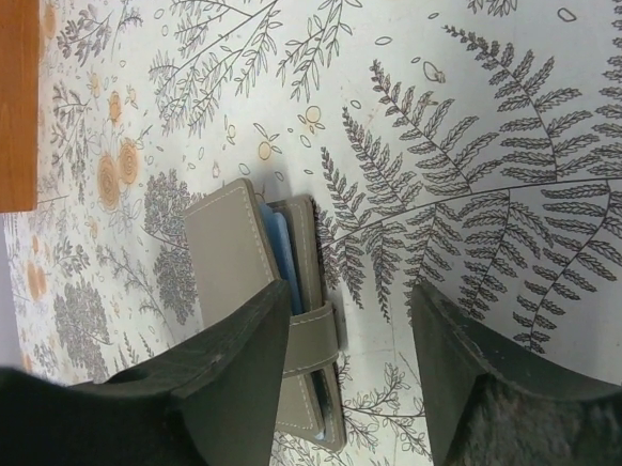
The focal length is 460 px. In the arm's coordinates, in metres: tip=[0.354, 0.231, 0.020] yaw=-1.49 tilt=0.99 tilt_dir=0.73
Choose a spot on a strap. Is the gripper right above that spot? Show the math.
Strap: at (313, 347)
Where the gripper would land: (385, 281)
Gap right in the picture ≈ -0.021 m
Gap up in the picture ≈ -0.025 m
Picture right, in the arm's axes = (cos(yaw), sin(yaw)) = (cos(-1.49), sin(-1.49)) = (0.081, -0.997)
Picture up, in the arm's axes = (-sin(yaw), cos(yaw)) = (0.997, 0.081)
Move = gap right · picture right + gap up · picture up = -0.021 · (0.081, -0.997) + (-0.025) · (0.997, 0.081) = (-0.027, 0.019) m
Target = tip + move = (0.354, 0.231) + (-0.027, 0.019) = (0.327, 0.250) m
Length of the move = √((-0.027)² + 0.019²) = 0.033 m
Lined up (within 0.02 m)? 0.033 ≥ 0.02, so no
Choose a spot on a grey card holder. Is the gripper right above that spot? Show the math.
Grey card holder: at (234, 264)
Where the gripper would land: (385, 281)
Gap right in the picture ≈ -0.064 m
Gap up in the picture ≈ 0.000 m
Picture right, in the arm's axes = (cos(yaw), sin(yaw)) = (cos(-1.49), sin(-1.49)) = (0.081, -0.997)
Picture up, in the arm's axes = (-sin(yaw), cos(yaw)) = (0.997, 0.081)
Move = gap right · picture right + gap up · picture up = -0.064 · (0.081, -0.997) + 0.000 · (0.997, 0.081) = (-0.005, 0.064) m
Target = tip + move = (0.354, 0.231) + (-0.005, 0.064) = (0.349, 0.295) m
Length of the move = √((-0.005)² + 0.064²) = 0.064 m
Lined up (within 0.02 m)? 0.064 ≥ 0.02, so no
